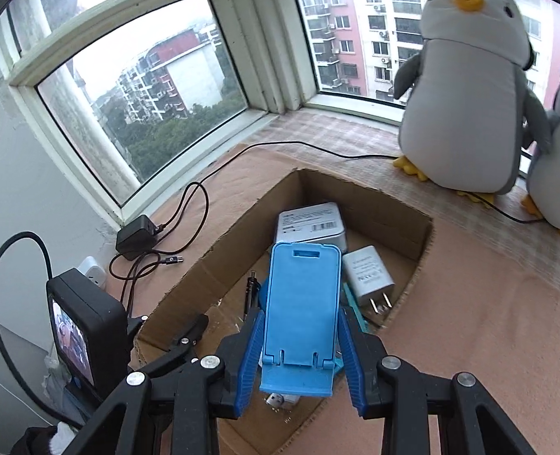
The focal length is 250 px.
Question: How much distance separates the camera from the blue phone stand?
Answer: About 119 mm

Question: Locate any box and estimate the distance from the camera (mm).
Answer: <381, 218>, 240 mm

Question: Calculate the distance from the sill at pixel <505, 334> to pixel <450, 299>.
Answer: About 74 mm

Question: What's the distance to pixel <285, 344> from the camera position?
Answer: About 110 mm

